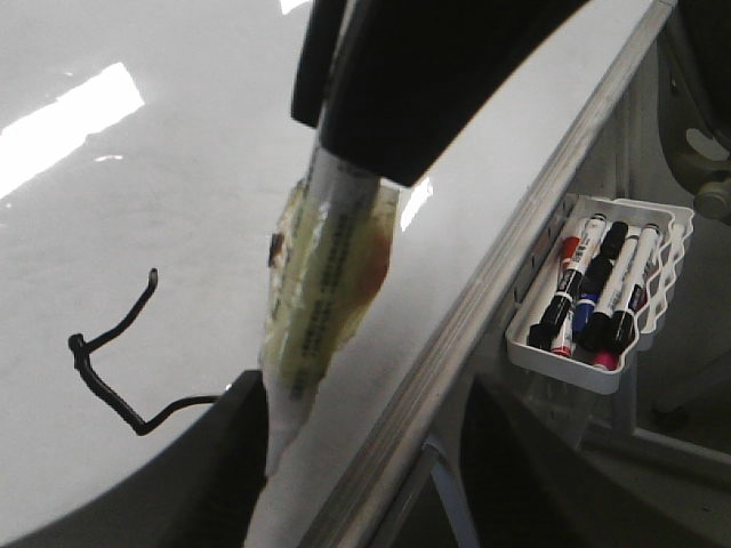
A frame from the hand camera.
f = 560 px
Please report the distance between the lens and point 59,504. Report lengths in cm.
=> 17.4 cm.
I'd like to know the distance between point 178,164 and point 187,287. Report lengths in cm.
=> 5.3 cm.
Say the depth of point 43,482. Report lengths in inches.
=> 6.9 in.
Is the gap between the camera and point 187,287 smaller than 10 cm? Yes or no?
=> No.
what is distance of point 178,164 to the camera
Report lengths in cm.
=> 23.2 cm.
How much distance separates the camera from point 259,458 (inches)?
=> 4.2 in.
